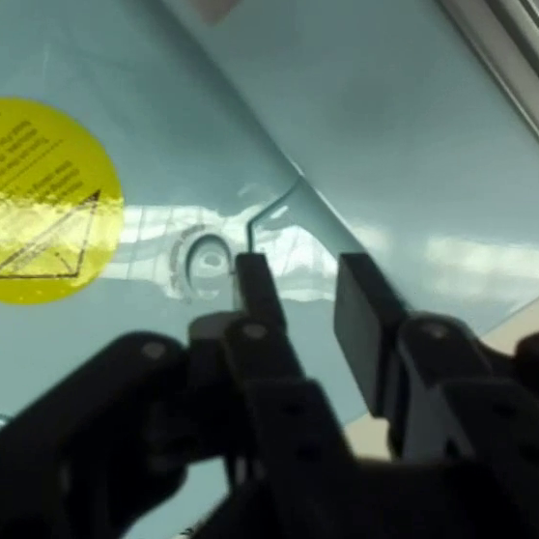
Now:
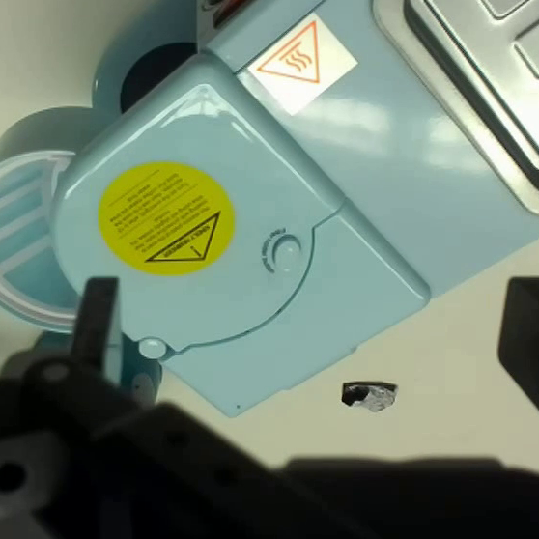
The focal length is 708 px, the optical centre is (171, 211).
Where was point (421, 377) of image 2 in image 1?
hidden
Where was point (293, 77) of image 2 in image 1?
out of view
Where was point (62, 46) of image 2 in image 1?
out of view
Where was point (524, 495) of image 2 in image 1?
on the gripper
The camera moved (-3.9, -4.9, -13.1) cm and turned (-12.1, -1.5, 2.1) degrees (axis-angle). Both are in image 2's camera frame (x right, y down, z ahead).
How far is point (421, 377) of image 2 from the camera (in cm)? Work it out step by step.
Same point in image 1: hidden, so can't triangulate
Depth ≈ 65.9 cm
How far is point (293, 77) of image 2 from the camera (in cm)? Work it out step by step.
Same point in image 1: out of view, so can't triangulate
Depth ≈ 30.2 cm
